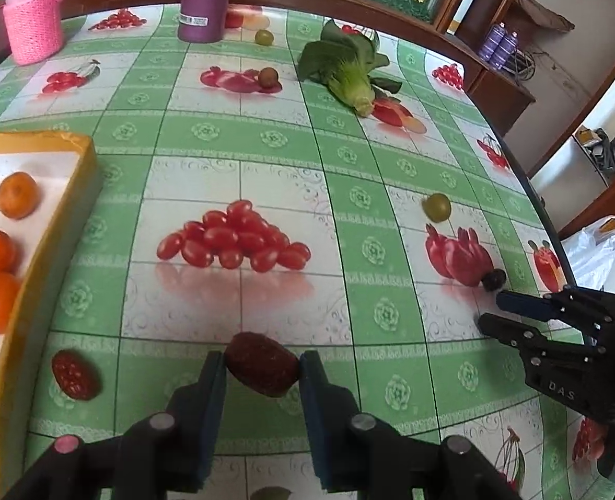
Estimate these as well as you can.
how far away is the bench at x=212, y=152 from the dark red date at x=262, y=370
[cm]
18.2 centimetres.
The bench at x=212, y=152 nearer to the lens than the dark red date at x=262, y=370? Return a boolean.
False
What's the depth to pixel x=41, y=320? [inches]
4.6 inches.
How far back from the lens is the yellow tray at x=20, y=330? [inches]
3.7 inches.
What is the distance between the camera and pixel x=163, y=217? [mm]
190 millimetres.
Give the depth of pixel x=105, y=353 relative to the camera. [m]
0.137 metres.
